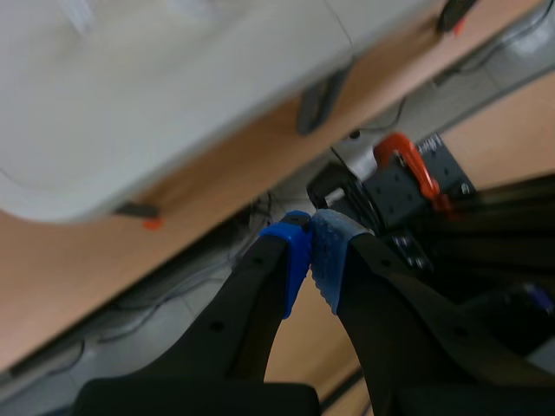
Which would the camera see as farther away: pixel 199,244 or pixel 71,19?
Answer: Of pixel 199,244 and pixel 71,19, the one with the larger depth is pixel 199,244.
Which is farther away in this picture, pixel 259,59 or pixel 331,169?
Answer: Between pixel 259,59 and pixel 331,169, the more distant from the lens is pixel 331,169.
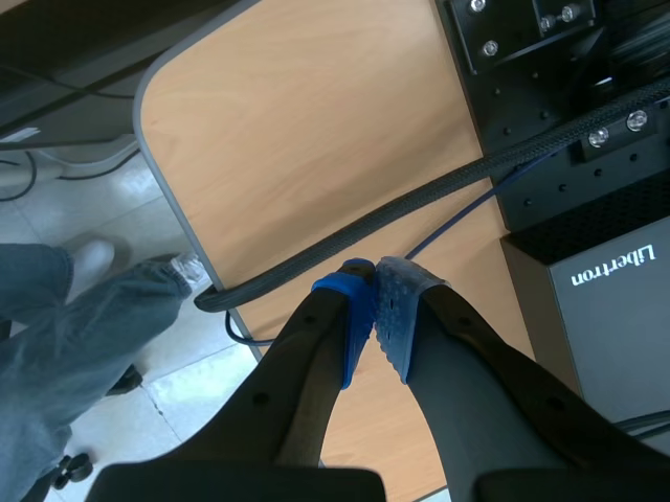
Which is farther away in this picture, pixel 27,175 or pixel 440,127?
Answer: Between pixel 27,175 and pixel 440,127, the more distant from the lens is pixel 27,175.
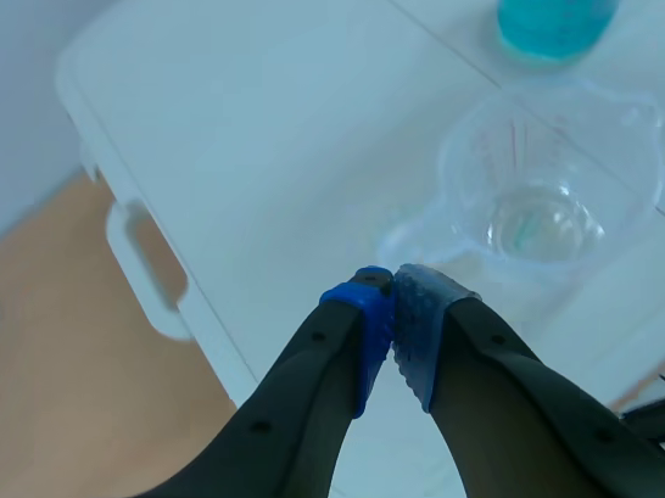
Which is farther away in this picture, pixel 532,343 or pixel 391,87?
Answer: Between pixel 532,343 and pixel 391,87, the more distant from the lens is pixel 391,87.
